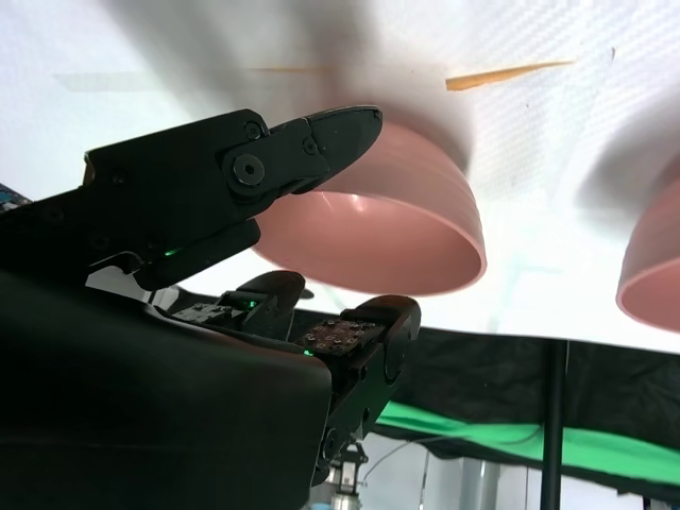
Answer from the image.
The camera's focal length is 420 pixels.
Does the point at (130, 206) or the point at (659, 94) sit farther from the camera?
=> It's the point at (659, 94).
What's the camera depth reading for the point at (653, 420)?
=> I'd say 602 mm.
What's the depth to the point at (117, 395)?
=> 57 mm or so.
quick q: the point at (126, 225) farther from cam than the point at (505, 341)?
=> nope
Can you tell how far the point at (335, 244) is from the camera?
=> It's roughly 247 mm from the lens.
